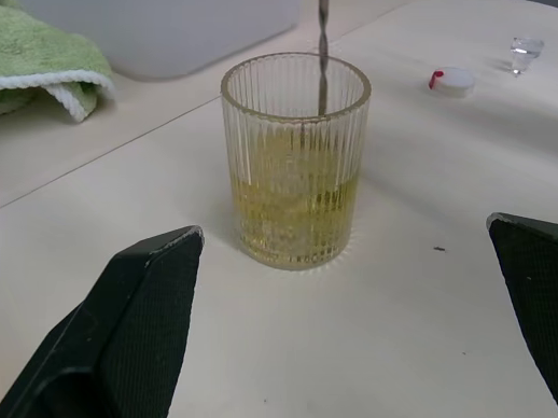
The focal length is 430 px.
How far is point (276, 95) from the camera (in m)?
0.228
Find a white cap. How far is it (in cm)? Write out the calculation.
Pixel: (454, 82)
Opposite edges: (431, 78), (473, 85)
Apparent size = √((473 - 431)² + (85 - 78)²) = 43 px
Actual size ≈ 3.8 cm
Distance = focal length · actual size / apparent size = 430 · 3.8 / 43 = 38.0 cm
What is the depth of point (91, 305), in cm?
6.4
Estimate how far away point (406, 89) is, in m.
0.391
